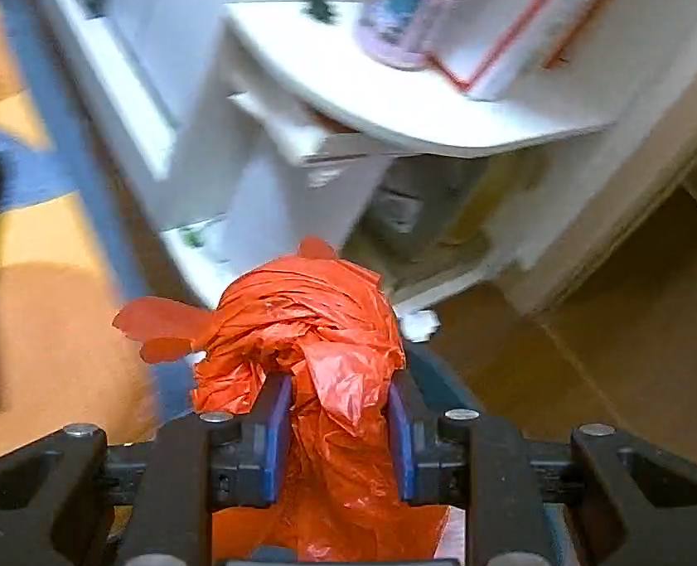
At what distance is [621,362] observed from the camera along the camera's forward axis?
3.916 feet

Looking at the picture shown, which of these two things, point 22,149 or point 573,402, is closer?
point 22,149

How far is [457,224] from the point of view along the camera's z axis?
100.7cm

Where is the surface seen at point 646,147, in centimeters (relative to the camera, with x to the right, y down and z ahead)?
(46.5, -20.5, 87.2)

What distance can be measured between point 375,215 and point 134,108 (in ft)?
1.444

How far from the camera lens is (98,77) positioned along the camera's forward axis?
996 mm

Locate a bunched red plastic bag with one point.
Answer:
(300, 342)

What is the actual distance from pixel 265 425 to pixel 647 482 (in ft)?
0.217

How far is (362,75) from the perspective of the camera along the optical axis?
0.650 meters

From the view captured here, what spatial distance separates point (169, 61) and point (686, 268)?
141.5 cm

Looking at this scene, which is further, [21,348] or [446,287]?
[446,287]

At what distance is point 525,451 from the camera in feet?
0.293

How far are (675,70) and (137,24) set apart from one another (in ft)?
2.895

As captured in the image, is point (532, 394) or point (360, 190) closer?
point (360, 190)

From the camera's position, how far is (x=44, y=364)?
0.360 m

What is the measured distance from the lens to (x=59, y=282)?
0.394 m

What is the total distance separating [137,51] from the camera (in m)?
0.991

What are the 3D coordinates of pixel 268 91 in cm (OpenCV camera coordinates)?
(-9.5, -22.4, 70.1)
